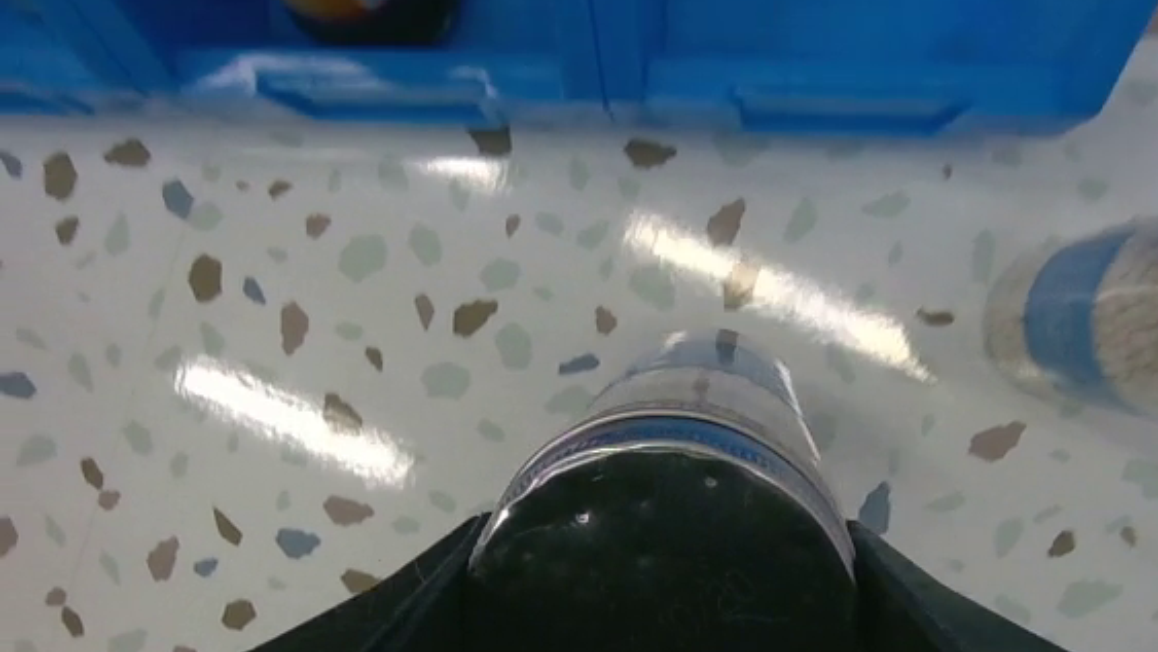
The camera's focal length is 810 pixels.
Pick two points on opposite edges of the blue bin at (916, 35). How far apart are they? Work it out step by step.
Real span ~ 14.9 cm
Opposite edges: (597, 34), (1138, 34)
Apparent span = 1138 - 597 = 541 px
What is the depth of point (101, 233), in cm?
32.4
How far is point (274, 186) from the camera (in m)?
0.317
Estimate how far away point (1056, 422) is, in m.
0.311
